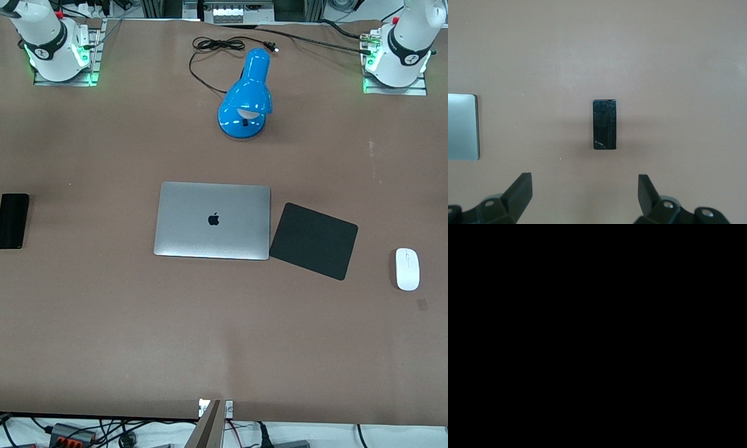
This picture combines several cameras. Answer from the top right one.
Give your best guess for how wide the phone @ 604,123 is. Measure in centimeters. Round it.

Around 7 cm, I'd say.

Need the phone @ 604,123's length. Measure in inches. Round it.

Roughly 6 in at its longest.

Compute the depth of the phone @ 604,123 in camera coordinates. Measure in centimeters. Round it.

Around 56 cm.

